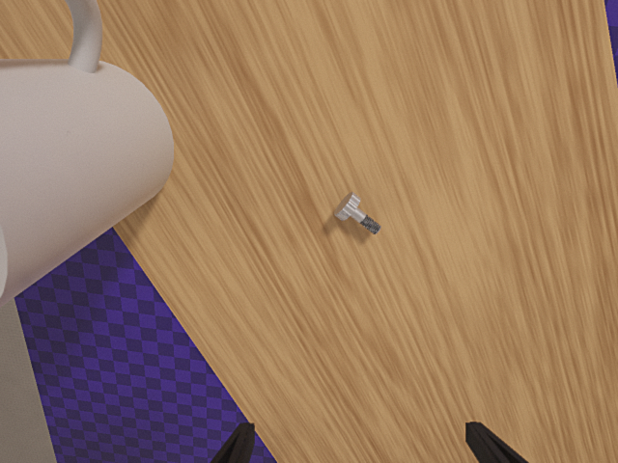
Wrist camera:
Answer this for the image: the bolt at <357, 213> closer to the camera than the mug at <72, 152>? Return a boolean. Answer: false
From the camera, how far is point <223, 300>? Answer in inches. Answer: ~9.0 inches
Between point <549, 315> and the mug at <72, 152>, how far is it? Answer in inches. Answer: ~9.4 inches
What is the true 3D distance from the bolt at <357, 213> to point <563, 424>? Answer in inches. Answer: ~7.8 inches
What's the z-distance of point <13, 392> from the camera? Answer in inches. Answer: ~58.5 inches
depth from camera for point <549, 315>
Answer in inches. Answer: ~8.4 inches
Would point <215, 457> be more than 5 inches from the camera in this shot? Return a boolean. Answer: false
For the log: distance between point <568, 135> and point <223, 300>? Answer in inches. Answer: ~7.7 inches
